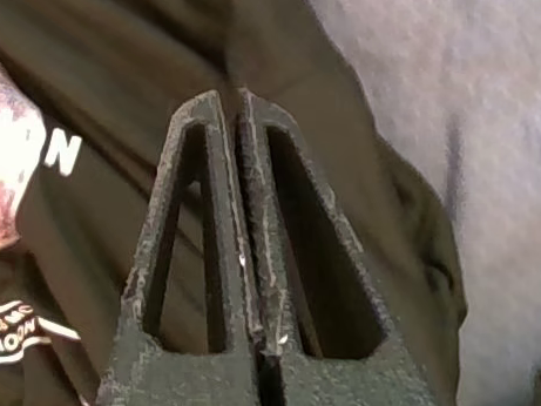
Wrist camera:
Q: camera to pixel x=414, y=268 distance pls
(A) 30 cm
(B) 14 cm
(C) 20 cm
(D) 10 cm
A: (A)
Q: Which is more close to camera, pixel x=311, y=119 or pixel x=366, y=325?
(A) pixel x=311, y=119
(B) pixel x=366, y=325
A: (B)
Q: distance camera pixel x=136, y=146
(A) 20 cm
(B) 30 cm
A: (B)
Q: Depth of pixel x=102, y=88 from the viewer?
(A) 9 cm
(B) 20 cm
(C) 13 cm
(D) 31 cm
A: (D)
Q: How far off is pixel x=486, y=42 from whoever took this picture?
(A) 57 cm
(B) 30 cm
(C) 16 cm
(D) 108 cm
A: (B)
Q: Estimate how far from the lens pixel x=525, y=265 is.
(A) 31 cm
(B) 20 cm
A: (A)
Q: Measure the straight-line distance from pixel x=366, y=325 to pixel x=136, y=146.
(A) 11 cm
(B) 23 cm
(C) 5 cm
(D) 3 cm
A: (B)
